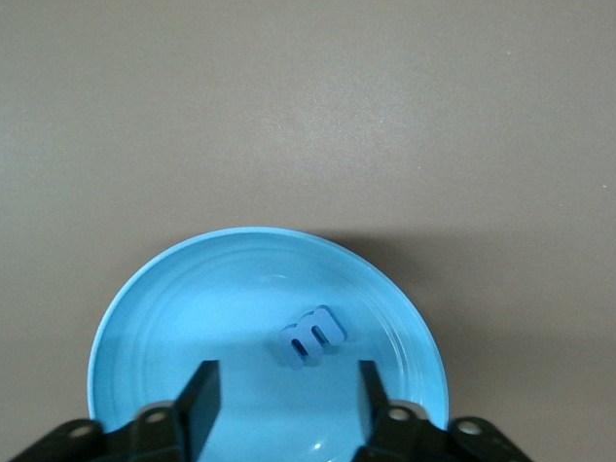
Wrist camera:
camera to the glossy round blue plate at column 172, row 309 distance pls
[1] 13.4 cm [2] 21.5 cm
[2]
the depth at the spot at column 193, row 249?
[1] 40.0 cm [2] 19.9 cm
[2]
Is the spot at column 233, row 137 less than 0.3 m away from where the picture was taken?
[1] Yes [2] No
[1]
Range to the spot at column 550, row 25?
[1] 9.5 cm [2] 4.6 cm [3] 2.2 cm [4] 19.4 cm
[4]
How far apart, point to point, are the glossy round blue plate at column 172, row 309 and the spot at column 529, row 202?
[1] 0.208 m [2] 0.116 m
[1]
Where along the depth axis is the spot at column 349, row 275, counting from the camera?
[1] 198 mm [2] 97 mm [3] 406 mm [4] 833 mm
[1]
